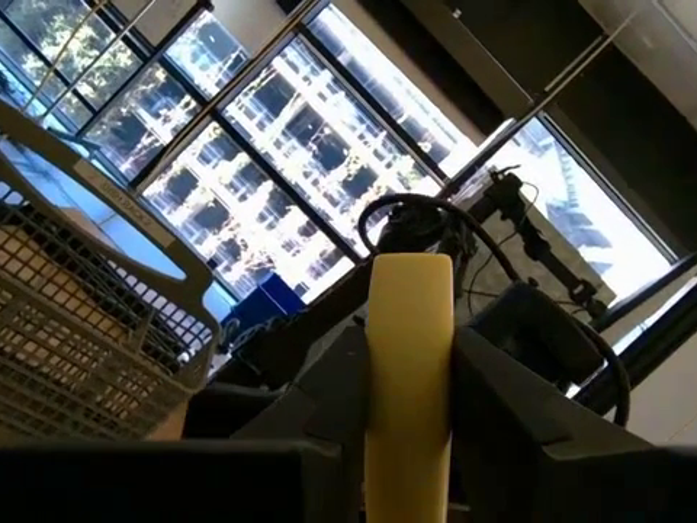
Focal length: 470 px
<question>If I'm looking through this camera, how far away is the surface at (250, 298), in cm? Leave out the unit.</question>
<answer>267.0</answer>
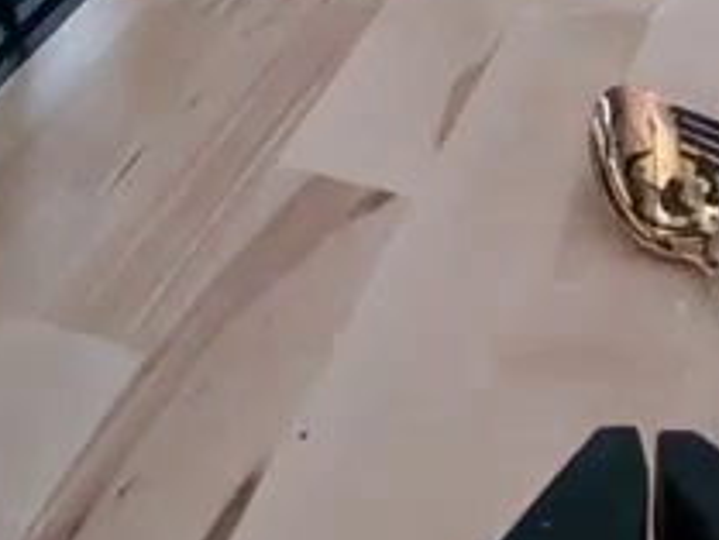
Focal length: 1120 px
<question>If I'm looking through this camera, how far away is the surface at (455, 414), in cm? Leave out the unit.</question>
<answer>27.4</answer>
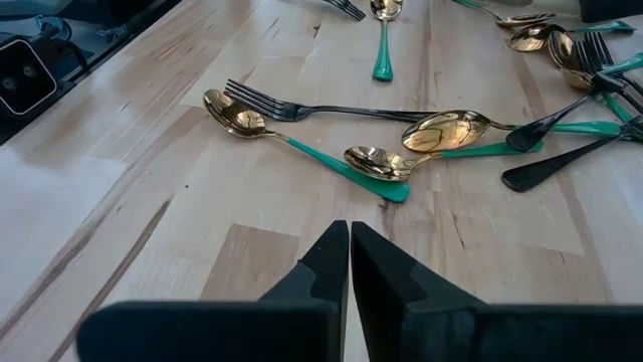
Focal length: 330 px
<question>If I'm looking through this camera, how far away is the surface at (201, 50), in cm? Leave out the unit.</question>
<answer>33.9</answer>
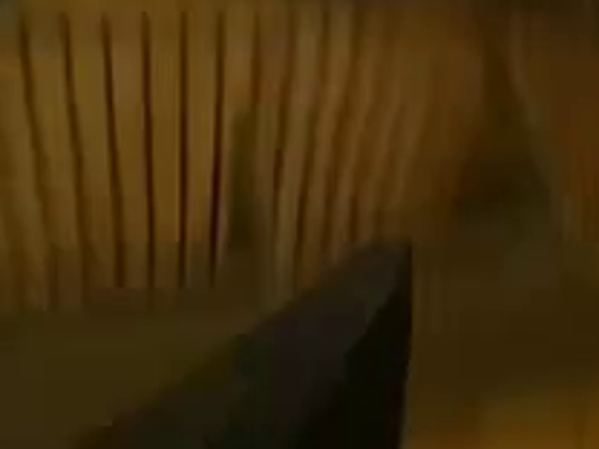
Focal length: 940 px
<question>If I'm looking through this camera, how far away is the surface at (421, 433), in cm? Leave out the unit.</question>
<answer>38.2</answer>
